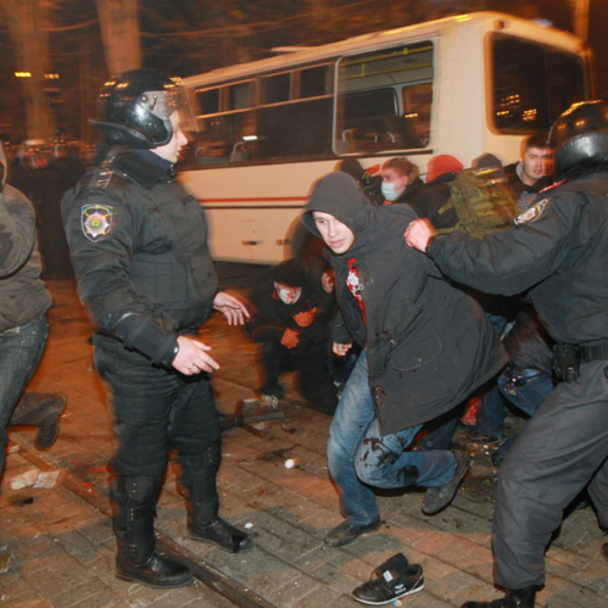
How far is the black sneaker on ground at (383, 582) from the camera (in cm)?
284.4
